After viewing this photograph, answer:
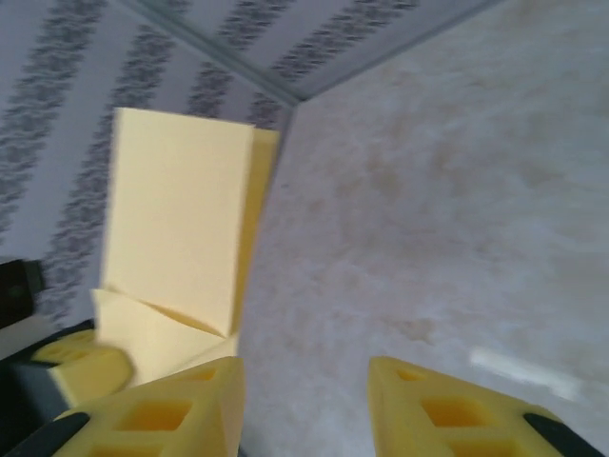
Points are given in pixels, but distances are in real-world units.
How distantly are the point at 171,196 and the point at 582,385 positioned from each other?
1.047 ft

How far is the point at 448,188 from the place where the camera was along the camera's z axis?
1.454ft

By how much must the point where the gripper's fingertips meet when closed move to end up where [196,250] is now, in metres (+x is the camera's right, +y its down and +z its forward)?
(-0.049, -0.027, 0.075)

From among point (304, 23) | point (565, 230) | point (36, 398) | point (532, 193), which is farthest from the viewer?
point (304, 23)

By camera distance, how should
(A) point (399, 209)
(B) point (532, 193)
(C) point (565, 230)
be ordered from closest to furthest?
(C) point (565, 230)
(B) point (532, 193)
(A) point (399, 209)

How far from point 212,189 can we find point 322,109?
0.68 metres

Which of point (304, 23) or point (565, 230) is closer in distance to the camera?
point (565, 230)

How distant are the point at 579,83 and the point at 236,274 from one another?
0.39 meters

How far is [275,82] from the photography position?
2.881 ft

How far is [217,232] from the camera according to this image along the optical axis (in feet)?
0.53

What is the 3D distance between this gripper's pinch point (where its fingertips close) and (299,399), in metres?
0.48

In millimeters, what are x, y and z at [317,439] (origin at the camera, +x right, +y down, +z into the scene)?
(16, 266, 478)

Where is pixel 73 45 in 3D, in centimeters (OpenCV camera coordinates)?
(-43.7, -35.4, 70.0)

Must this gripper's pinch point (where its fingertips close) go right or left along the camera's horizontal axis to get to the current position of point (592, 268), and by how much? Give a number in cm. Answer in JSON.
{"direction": "right", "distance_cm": 23.2}

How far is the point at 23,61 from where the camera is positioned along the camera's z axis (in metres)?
0.66

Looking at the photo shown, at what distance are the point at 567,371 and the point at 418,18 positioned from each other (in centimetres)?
54.0

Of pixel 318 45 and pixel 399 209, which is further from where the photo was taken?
pixel 318 45

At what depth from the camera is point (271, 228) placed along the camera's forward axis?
30.95 inches

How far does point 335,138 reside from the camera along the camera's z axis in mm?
700

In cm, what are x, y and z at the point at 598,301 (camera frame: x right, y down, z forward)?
(22.9, 5.4, 28.8)

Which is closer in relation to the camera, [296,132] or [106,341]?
[106,341]

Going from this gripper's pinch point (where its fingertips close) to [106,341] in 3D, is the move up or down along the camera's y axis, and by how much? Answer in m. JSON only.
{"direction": "down", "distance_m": 0.025}

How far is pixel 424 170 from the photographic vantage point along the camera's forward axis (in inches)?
19.10

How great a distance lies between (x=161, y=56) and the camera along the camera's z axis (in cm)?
77.3

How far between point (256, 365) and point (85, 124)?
0.56 metres

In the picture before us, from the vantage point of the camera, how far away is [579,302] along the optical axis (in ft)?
0.98

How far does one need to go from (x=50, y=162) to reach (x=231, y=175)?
705 millimetres
